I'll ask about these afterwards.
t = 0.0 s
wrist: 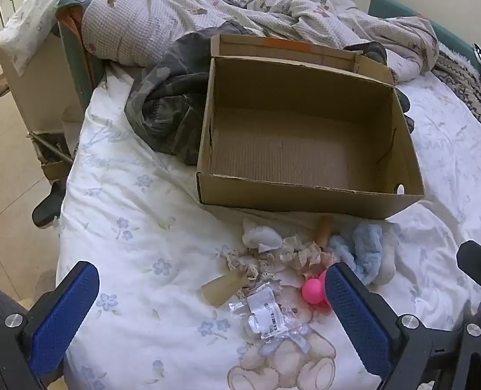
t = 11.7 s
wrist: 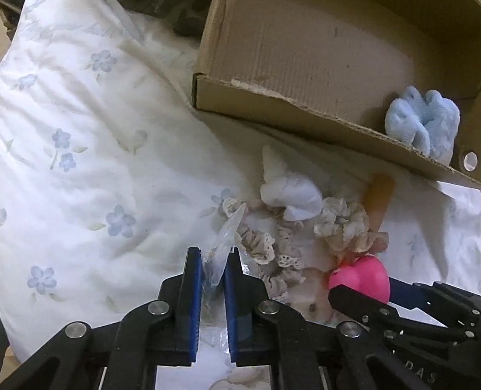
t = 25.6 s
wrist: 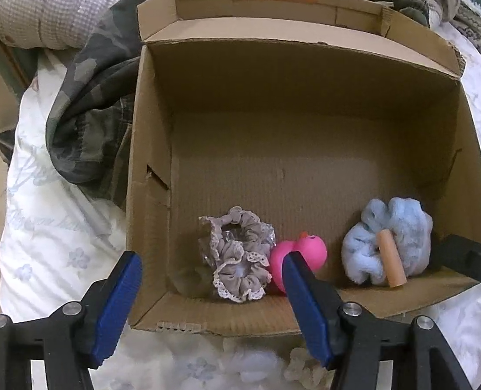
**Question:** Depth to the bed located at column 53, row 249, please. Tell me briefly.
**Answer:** It's 215 millimeters away.

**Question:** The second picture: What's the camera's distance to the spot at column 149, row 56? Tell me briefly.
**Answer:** The depth is 183 millimeters.

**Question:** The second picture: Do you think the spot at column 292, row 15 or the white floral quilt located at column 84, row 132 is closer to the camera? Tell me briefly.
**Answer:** The white floral quilt located at column 84, row 132, it seems.

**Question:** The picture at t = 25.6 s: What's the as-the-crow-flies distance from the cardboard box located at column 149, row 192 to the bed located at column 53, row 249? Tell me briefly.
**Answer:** I get 142 millimeters.

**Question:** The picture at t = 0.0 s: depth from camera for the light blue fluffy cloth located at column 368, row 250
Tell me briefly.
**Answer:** Estimated at 286 millimeters.

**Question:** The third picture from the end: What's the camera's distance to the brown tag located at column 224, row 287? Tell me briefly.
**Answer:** 278 millimeters, roughly.

